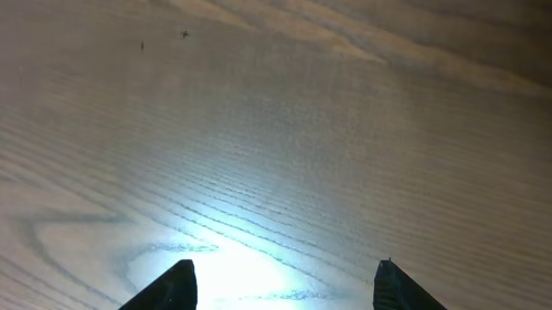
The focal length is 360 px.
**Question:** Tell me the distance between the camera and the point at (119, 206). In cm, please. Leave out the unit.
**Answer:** 31.1

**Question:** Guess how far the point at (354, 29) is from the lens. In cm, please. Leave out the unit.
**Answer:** 27.1

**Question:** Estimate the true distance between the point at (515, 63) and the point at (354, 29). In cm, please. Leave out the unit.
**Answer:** 11.8

